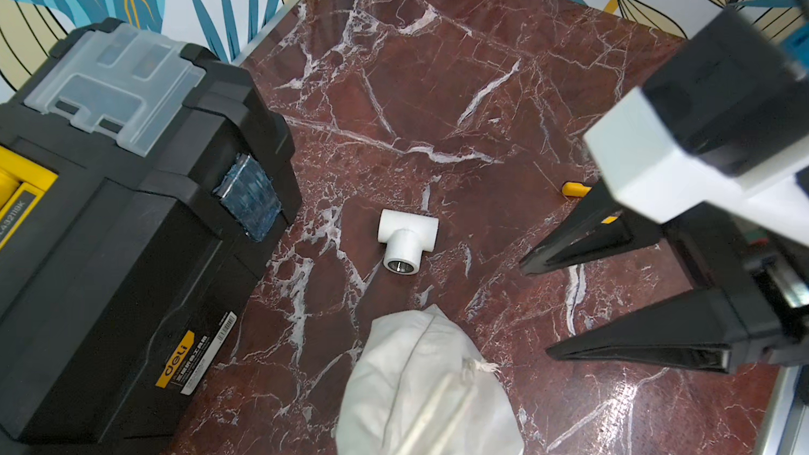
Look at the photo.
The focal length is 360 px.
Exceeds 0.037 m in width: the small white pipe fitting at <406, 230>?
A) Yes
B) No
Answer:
A
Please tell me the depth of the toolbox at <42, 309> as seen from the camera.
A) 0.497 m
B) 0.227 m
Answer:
B
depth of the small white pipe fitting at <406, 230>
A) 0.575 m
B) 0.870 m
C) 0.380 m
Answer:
C
